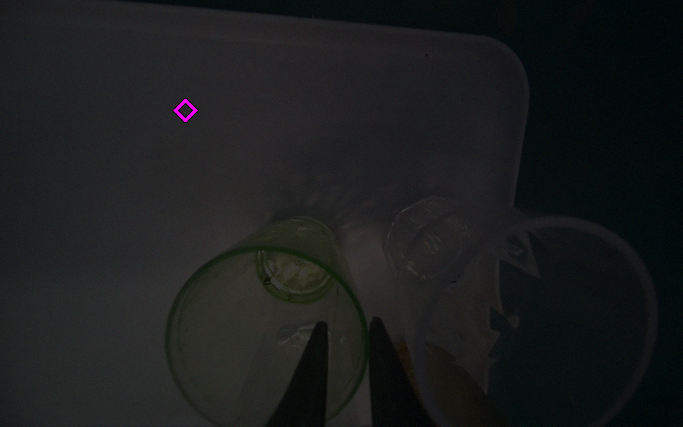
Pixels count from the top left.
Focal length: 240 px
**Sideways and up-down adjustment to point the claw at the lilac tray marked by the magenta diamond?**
Adjust 0.095 m left and 0.065 m up.

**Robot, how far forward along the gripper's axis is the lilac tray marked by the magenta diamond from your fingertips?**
That'd be 0.092 m.

